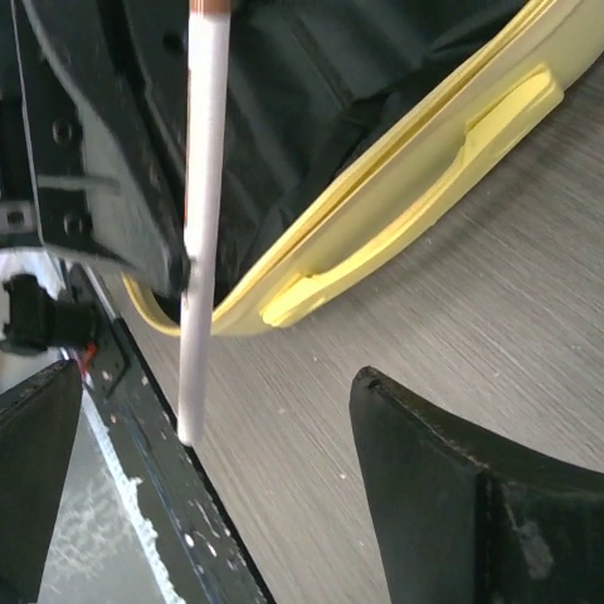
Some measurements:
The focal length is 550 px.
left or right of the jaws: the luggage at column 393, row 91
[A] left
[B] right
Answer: B
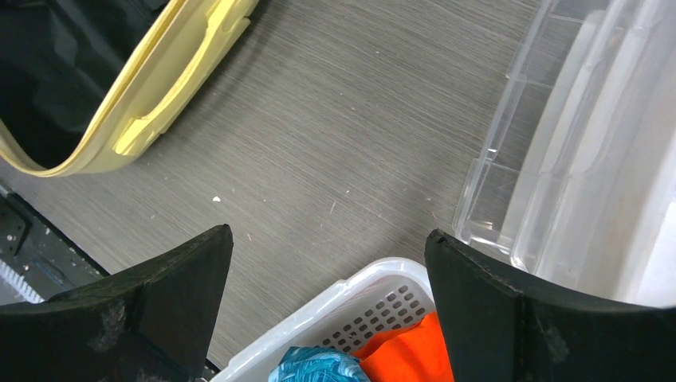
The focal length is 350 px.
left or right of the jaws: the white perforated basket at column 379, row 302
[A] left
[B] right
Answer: B
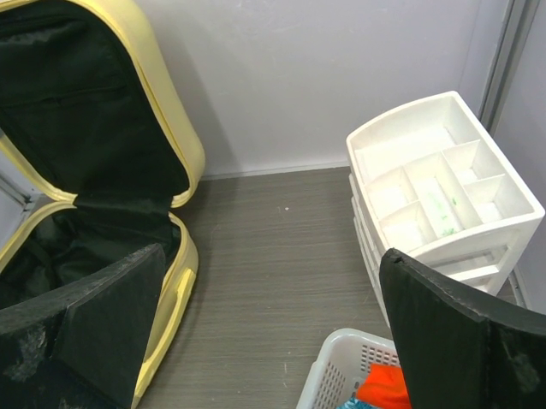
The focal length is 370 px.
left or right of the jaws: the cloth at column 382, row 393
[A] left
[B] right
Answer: B
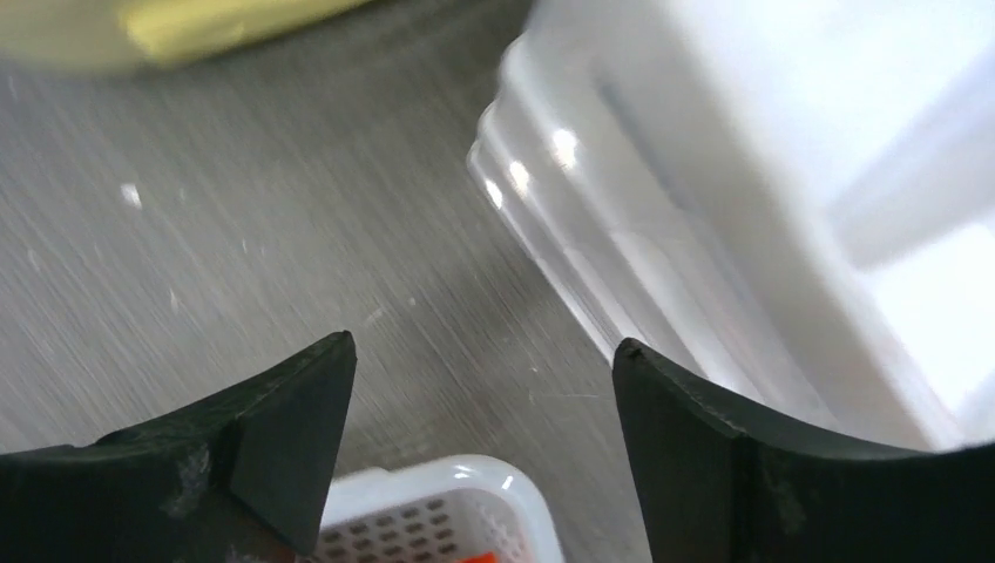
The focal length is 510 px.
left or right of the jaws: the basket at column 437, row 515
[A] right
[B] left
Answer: B
